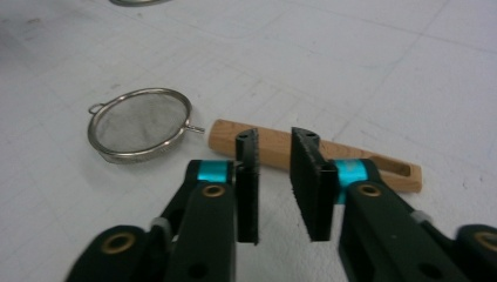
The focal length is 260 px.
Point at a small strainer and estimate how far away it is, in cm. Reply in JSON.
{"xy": [138, 126], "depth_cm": 19.4}
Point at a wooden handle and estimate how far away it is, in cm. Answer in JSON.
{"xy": [401, 173], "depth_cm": 13.7}
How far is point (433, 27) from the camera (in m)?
0.230
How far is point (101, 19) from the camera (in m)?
0.326
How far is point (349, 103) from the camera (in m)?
0.184
